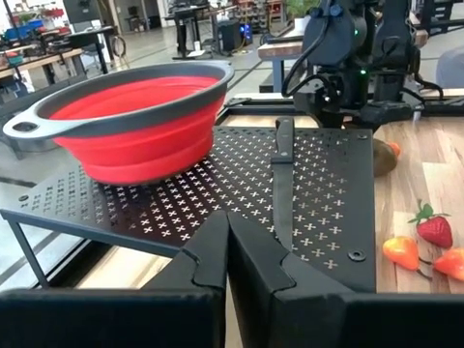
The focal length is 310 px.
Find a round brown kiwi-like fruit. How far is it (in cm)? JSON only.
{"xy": [386, 159], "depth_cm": 48.1}
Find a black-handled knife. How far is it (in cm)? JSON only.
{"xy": [283, 159], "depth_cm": 28.7}
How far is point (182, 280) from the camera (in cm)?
6.1
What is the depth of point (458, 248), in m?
0.316
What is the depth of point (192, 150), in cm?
28.8
